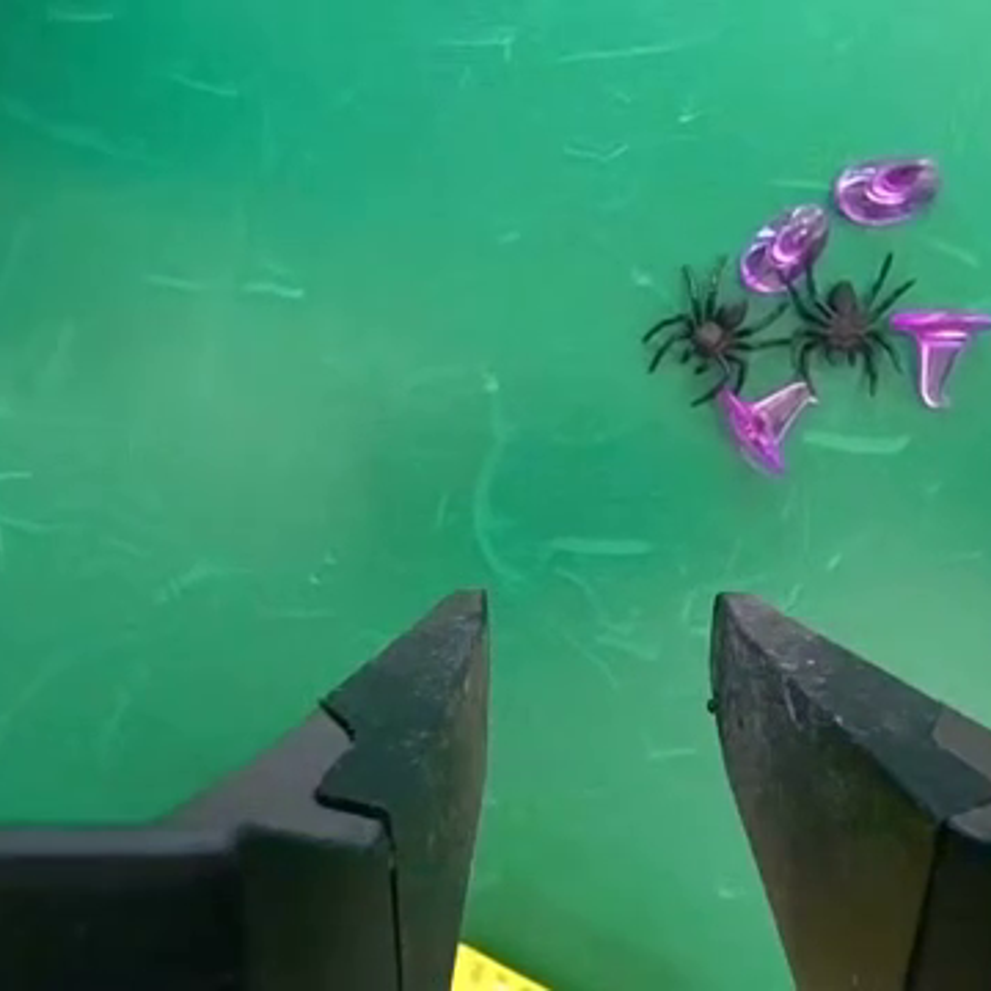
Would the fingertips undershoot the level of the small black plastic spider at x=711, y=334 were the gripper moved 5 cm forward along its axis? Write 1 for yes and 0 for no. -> 1
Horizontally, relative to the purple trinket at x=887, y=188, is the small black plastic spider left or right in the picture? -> Left.
